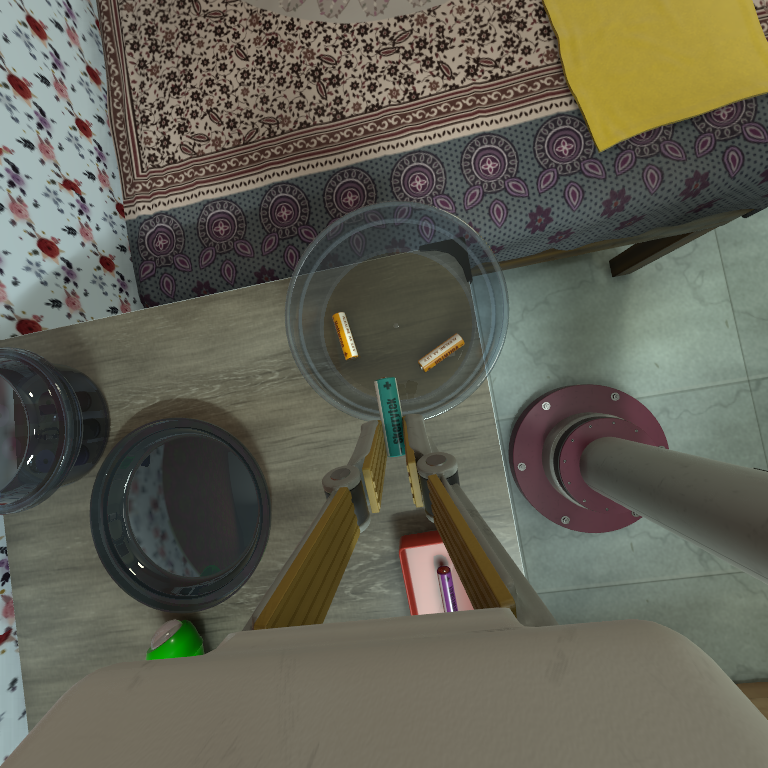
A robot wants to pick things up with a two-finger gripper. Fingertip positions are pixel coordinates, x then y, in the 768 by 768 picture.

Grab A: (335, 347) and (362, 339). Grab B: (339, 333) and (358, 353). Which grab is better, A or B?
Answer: A

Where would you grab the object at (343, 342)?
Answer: [[331, 343], [362, 332]]

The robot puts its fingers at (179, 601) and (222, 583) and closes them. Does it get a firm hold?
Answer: No

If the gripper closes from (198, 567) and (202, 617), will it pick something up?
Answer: Yes

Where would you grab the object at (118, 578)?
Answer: [[217, 569], [233, 602]]

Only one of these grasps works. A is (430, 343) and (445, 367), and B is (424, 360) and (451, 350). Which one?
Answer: A

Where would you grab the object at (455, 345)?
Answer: [[429, 340], [449, 367]]

